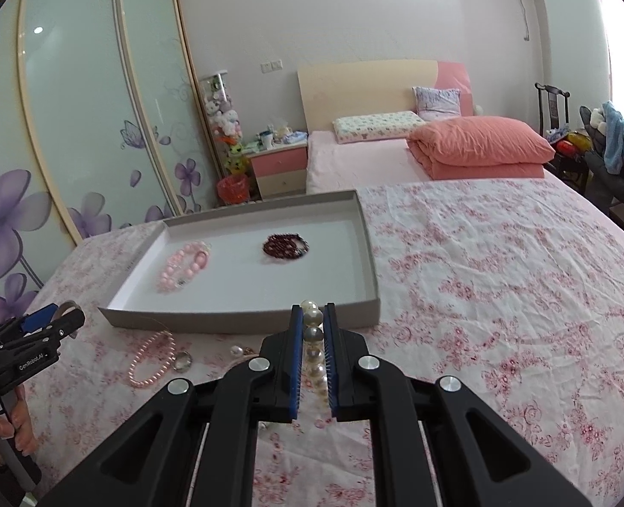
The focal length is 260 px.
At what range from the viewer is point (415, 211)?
350 mm

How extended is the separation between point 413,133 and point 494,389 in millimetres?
1455

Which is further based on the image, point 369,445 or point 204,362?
point 204,362

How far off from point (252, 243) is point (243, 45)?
85.48 inches

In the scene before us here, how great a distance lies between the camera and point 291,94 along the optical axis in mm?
1895

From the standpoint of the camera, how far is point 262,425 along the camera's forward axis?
0.158 metres

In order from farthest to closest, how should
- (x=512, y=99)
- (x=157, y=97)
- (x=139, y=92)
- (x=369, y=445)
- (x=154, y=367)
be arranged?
(x=512, y=99) > (x=157, y=97) > (x=139, y=92) > (x=154, y=367) > (x=369, y=445)

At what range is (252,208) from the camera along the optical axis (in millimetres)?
384

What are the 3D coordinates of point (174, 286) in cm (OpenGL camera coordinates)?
(-17.4, -4.3, -30.2)

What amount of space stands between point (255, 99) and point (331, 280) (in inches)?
85.37

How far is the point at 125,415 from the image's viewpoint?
166 mm

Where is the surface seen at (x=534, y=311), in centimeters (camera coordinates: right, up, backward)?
(21.2, -5.7, -18.1)

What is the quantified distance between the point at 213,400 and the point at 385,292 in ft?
0.673

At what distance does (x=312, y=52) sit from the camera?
1675mm

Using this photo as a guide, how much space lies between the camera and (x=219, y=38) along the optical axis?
1562 millimetres

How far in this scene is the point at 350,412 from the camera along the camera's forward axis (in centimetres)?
6.6

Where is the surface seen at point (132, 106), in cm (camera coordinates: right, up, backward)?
(-107.1, 86.0, -111.3)

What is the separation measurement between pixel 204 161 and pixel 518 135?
7.285 feet

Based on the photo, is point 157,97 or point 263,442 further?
point 157,97

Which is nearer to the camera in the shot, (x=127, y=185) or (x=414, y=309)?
(x=414, y=309)

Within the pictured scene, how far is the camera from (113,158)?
1022 mm

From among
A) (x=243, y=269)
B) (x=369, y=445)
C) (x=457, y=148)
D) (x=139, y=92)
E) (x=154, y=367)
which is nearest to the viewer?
(x=369, y=445)

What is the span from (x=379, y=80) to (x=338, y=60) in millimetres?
377
